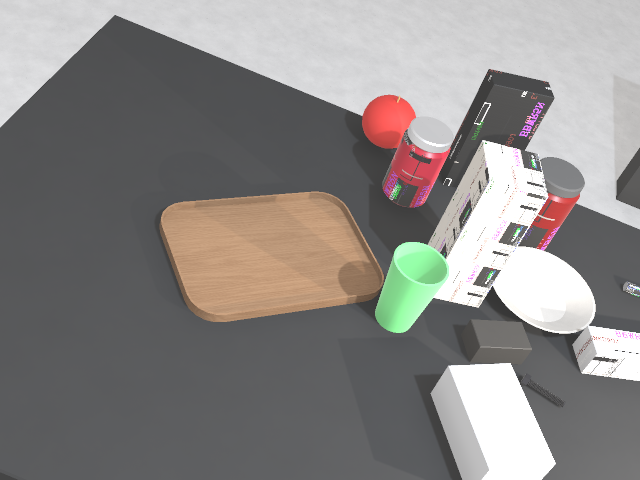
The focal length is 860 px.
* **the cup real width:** 5.6 cm
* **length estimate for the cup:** 10.7 cm
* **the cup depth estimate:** 93.7 cm
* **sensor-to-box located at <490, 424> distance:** 87.0 cm
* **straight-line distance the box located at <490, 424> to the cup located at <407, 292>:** 16.5 cm
